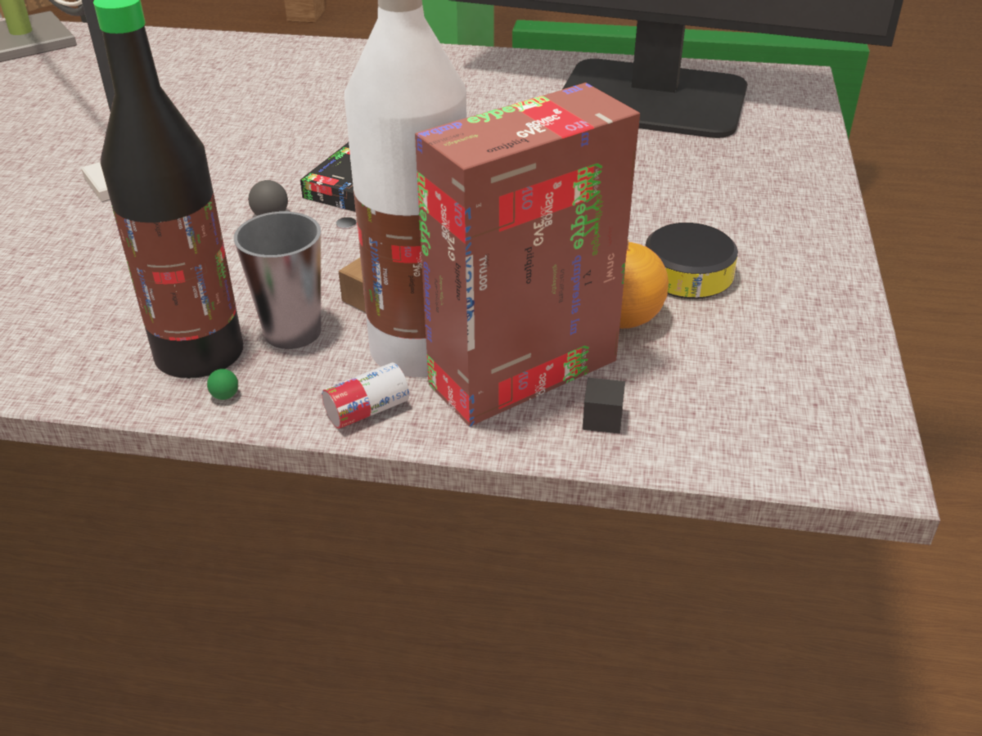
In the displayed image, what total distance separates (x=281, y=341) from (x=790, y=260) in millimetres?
488

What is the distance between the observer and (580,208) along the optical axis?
742 mm

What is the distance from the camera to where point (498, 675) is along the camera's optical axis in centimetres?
149.9

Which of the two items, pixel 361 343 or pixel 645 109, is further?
pixel 645 109

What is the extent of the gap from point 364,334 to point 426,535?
86.8 centimetres

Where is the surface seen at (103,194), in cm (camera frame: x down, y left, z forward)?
(-18.2, 40.6, 107.2)

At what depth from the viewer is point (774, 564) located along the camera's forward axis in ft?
5.44

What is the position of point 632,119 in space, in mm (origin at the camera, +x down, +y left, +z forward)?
(-176, -100, 724)

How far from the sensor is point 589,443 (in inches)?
31.08

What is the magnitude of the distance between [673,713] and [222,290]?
95.9cm

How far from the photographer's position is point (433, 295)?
772mm

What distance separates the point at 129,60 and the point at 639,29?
2.300 feet

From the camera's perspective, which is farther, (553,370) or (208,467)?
(208,467)

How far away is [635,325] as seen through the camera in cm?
88.3

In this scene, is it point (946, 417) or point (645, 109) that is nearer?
point (645, 109)

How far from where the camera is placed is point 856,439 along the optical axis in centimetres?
79.2

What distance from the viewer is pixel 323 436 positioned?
2.614 ft
